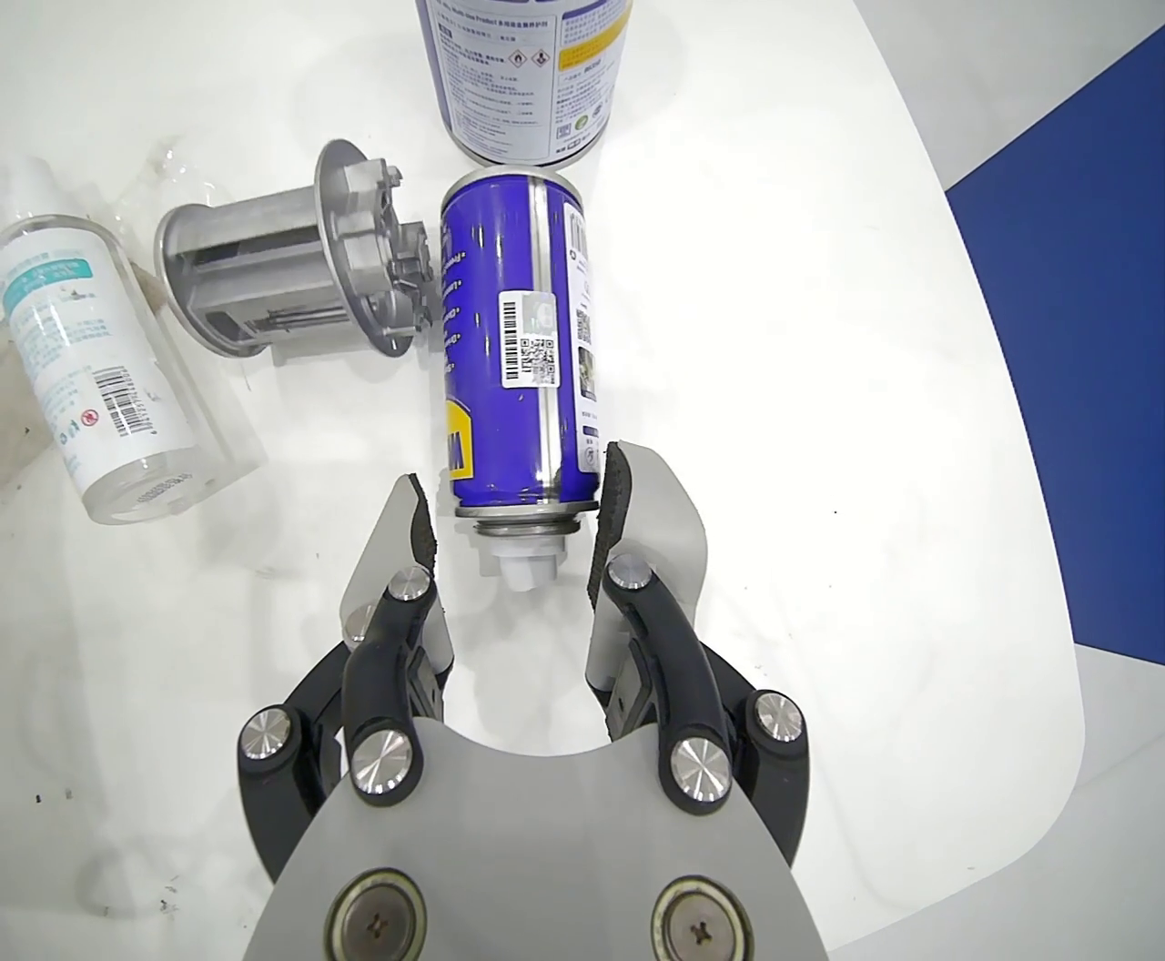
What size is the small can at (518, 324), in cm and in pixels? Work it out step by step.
Actual span ≈ 11.2 cm
Endpoints: (511, 167), (530, 588)
Apparent span = √((530 − 511)² + (588 − 167)²) = 421 px
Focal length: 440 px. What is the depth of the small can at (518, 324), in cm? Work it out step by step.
Depth = focal length × actual span ÷ apparent span = 440 × 11.2 ÷ 421 = 11.7 cm
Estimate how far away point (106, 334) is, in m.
0.129
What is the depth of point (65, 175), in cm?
15.9
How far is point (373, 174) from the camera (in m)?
0.115
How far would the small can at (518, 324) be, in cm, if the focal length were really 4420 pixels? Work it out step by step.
Depth = focal length × actual span ÷ apparent span = 4420 × 11.2 ÷ 421 = 117.6 cm
